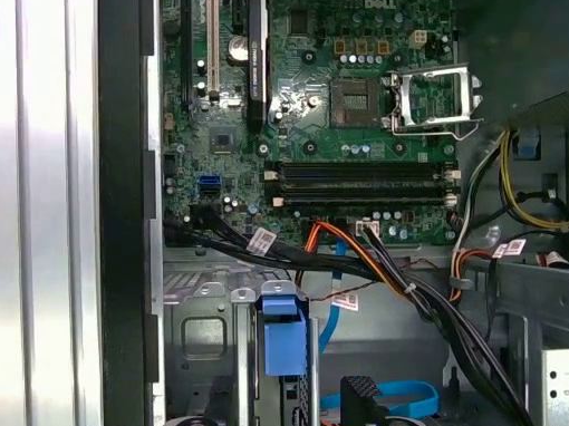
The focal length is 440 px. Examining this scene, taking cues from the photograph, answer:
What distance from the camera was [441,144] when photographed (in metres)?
0.383

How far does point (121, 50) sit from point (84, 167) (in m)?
0.194

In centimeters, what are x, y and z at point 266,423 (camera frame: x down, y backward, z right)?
(10.8, -22.2, -0.9)

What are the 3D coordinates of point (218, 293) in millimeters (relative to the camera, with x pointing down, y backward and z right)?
(40, -216, -33)

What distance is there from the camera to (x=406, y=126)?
372 millimetres

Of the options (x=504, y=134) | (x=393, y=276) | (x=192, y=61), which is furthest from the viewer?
(x=504, y=134)

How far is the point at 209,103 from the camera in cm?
36.0

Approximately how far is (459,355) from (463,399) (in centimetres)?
12.3

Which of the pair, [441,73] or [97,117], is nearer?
[97,117]

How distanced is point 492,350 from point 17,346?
1.200 ft

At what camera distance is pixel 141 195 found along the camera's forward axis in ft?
0.652

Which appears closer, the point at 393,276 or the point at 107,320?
the point at 107,320

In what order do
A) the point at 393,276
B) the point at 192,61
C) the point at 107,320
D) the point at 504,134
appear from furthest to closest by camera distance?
the point at 504,134 → the point at 192,61 → the point at 393,276 → the point at 107,320

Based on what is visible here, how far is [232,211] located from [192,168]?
4.7 centimetres

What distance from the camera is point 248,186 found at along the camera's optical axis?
0.361 meters

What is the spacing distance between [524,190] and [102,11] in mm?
366

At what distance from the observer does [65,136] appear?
0.364m

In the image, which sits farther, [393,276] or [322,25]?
[322,25]

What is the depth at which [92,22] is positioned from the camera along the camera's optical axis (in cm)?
37.0

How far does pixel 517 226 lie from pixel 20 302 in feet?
1.409

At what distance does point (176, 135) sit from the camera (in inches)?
14.00

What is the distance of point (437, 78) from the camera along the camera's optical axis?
0.384 m

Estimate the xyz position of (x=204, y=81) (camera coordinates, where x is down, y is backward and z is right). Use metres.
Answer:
(-0.106, -0.357, -0.064)
